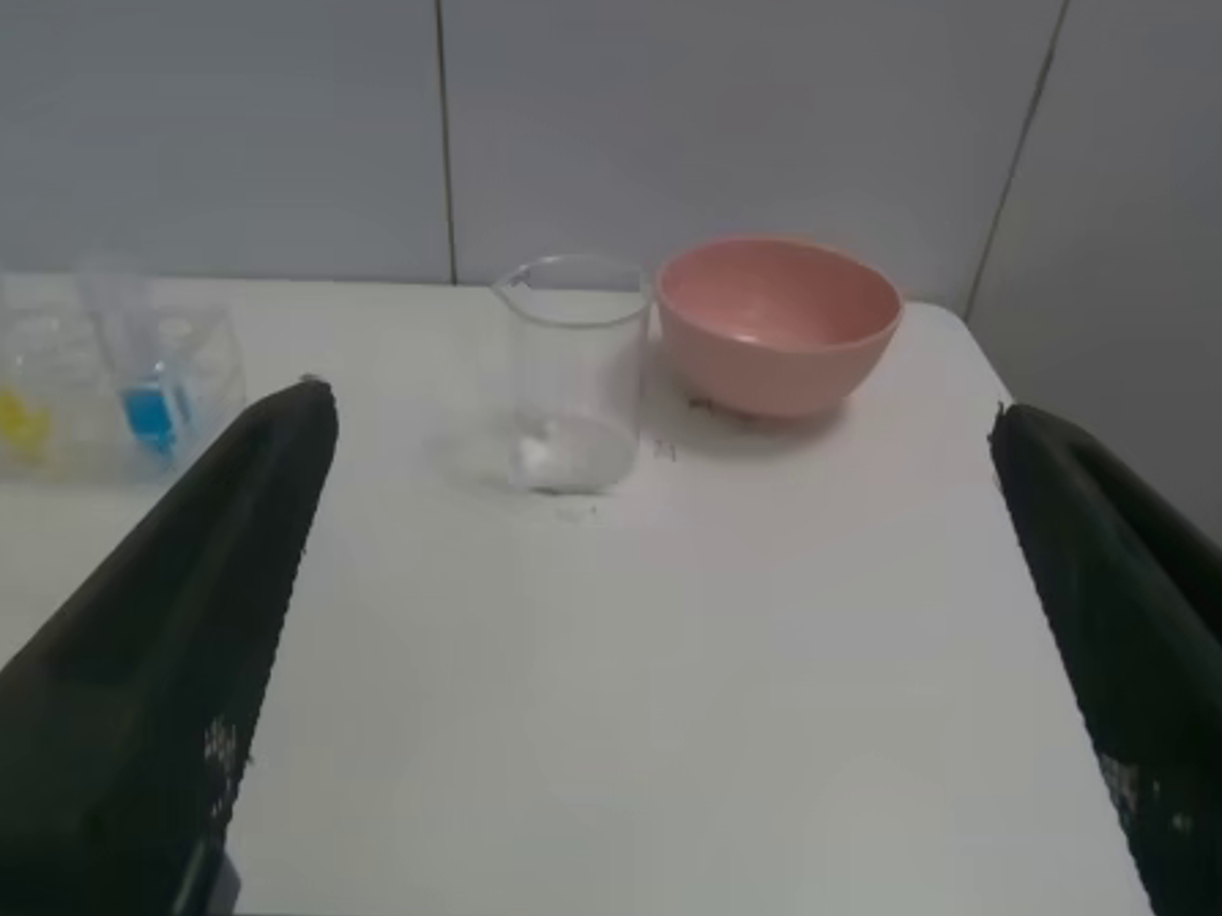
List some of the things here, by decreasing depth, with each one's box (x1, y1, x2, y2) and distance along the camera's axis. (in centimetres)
- pink bowl: [659, 238, 902, 418]; 60.4 cm
- plastic test tube: [77, 257, 191, 462]; 46.4 cm
- clear glass beaker: [495, 254, 651, 492]; 43.2 cm

